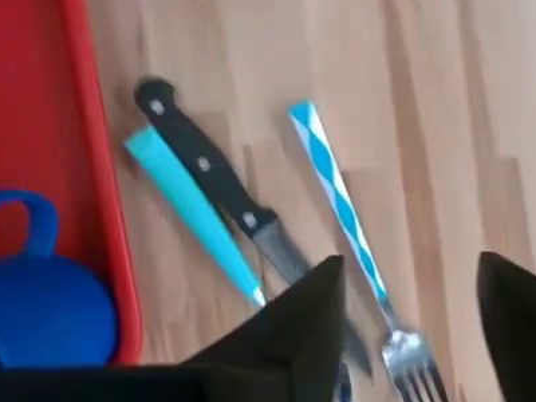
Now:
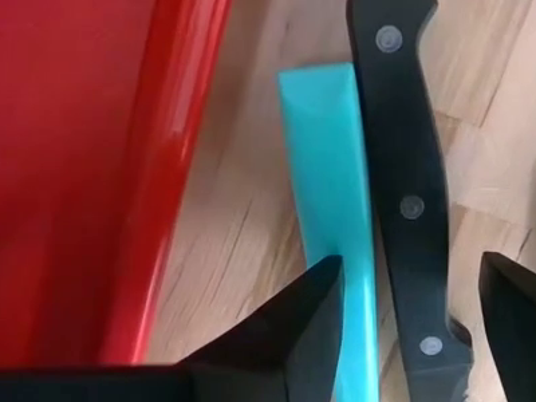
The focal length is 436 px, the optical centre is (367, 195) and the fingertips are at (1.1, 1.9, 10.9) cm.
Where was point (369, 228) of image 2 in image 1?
[197, 188]
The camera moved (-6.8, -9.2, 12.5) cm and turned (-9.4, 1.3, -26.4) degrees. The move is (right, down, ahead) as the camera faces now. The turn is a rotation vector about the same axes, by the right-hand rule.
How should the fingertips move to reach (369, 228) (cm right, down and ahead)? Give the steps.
Match in image 1: (197, 188)
Lens distortion: small
Corrected for the turn = (197, 188) rotated by (9.4, -1.3, 26.4) degrees = (219, 37)
Shift in y = 37 - 228 = -191 px
Pixels from centre = 37 - 195 = -158 px
Depth = (focal length * move down - pixels from centre * move ahead) / shift = (436 * (-9.2) - (-158) * 12.5) / (-191) = (-4011.2 - (-1975)) / (-191) = -2036.2 / (-191) = 10.7 cm
Right of the camera = (x - centre x) * depth / focal length = (369 - 367) * 10.7 / 436 = 0.0 cm
Down from the camera = (y - centre y) * depth / focal length = (228 - 195) * 10.7 / 436 = 0.8 cm
Offset = (right, down, depth) - fingertips = (0.0, 0.8, 10.7) - (1.1, 1.9, 10.9) = (-1.1, -1.1, -0.2) cm
Is that point where the fingertips would close? maybe
